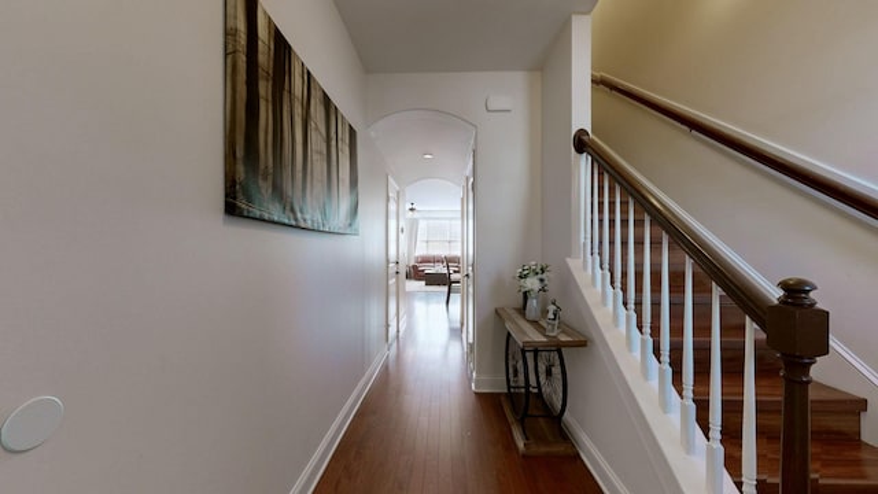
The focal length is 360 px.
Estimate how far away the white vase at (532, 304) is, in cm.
254.7
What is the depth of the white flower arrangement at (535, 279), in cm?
255.1
